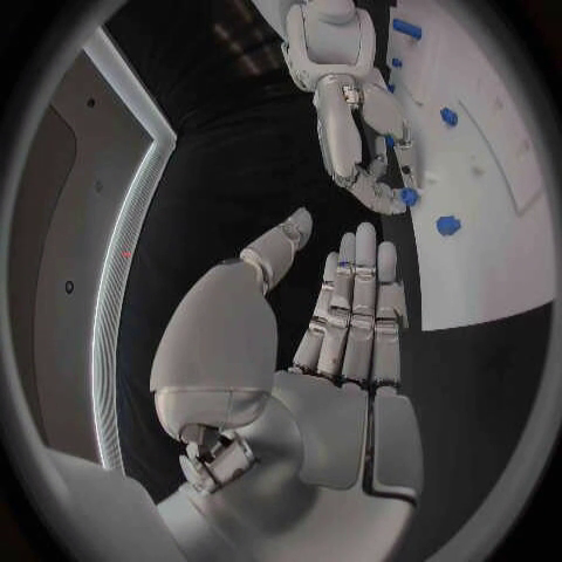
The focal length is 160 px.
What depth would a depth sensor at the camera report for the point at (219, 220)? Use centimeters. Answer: 87.2
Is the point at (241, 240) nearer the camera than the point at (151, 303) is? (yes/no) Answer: Yes
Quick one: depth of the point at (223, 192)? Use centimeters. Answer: 91.2
